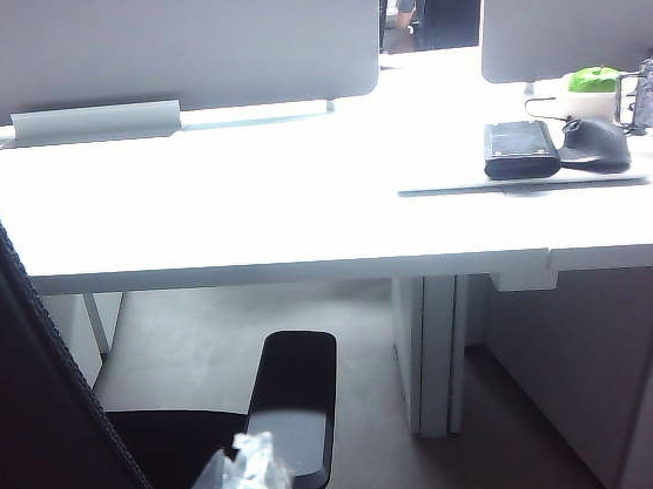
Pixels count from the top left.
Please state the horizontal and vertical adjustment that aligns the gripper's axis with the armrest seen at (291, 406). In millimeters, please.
Go 10 millimeters to the right and 320 millimeters down.
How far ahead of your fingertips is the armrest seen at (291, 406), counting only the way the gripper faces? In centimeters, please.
30.4 centimeters.
